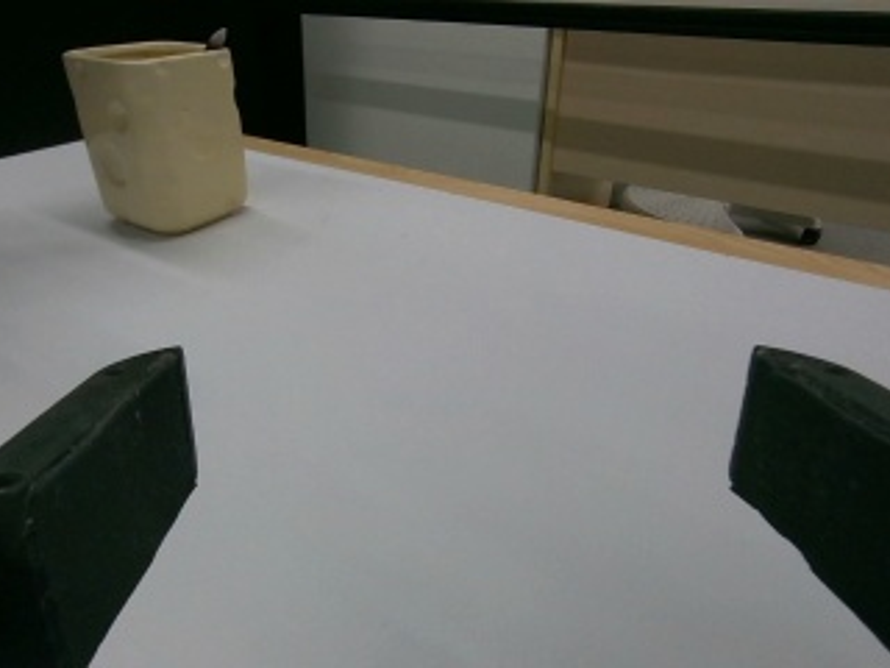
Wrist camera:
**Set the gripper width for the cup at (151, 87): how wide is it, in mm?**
99

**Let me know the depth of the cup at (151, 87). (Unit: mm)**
353

